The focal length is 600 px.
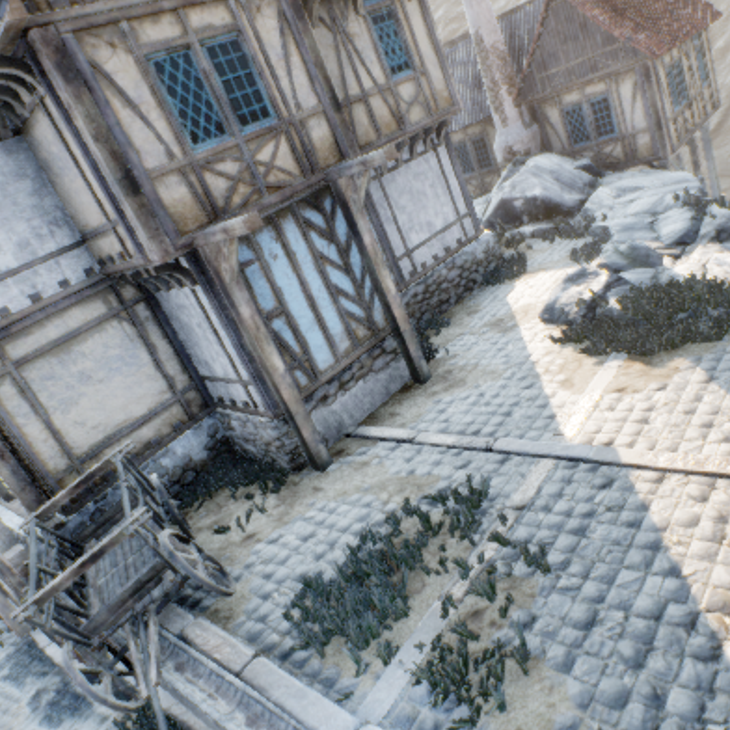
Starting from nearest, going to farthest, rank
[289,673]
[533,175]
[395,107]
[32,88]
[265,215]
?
[289,673]
[32,88]
[265,215]
[395,107]
[533,175]

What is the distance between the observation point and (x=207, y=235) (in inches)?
316

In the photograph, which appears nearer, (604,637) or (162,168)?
(604,637)

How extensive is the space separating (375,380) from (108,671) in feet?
19.3

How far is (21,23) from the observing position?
6.62 metres

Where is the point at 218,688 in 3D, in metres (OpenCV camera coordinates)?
(-1.52, 3.37, 6.39)

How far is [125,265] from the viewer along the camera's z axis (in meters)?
8.87

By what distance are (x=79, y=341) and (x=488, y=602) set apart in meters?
7.42

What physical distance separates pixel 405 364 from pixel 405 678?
6.45 meters

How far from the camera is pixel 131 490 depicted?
25.7 feet

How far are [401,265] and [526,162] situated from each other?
316 inches

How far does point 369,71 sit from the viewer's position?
11.8 m

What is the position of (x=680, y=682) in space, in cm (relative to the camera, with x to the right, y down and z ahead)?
(240, 239, 451)

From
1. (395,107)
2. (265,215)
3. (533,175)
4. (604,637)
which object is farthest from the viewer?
(533,175)

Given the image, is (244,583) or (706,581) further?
(244,583)

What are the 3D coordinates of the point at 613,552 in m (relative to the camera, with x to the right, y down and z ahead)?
(2.45, 1.82, 5.84)

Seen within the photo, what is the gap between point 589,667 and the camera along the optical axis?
4911mm

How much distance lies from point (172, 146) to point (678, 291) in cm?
784

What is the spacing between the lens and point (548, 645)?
5.25 metres

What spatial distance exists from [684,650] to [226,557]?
19.4 feet

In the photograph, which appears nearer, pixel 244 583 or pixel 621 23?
pixel 244 583

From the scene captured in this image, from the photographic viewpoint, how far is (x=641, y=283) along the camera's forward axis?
9.76m

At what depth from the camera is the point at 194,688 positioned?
21.3ft
